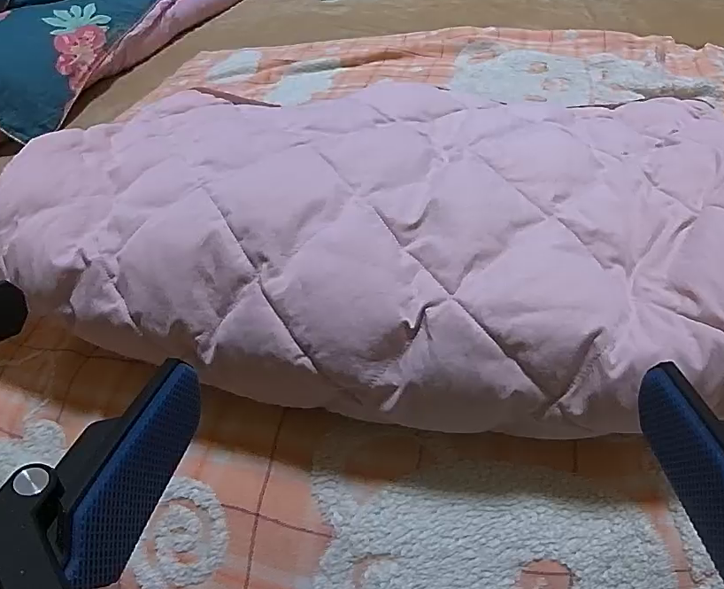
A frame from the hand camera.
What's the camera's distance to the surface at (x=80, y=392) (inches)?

around 13.5 in

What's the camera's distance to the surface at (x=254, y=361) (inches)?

around 10.4 in

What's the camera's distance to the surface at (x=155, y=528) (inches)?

around 11.1 in

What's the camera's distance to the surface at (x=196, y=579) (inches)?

around 10.4 in

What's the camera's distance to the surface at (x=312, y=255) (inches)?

around 10.3 in

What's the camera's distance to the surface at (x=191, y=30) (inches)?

around 45.0 in

